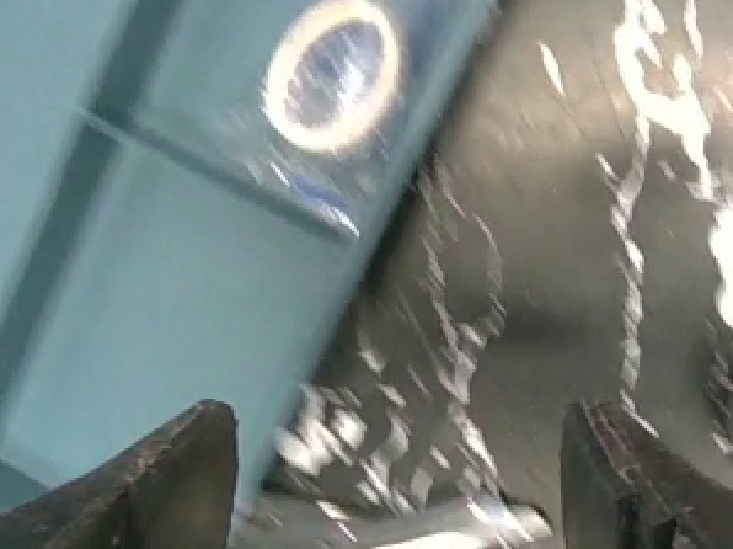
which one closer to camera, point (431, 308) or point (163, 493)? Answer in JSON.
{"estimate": "point (163, 493)"}
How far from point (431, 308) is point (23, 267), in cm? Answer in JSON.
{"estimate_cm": 11.1}
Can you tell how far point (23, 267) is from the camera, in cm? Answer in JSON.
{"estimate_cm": 26.9}
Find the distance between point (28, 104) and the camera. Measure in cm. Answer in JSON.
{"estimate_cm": 27.1}
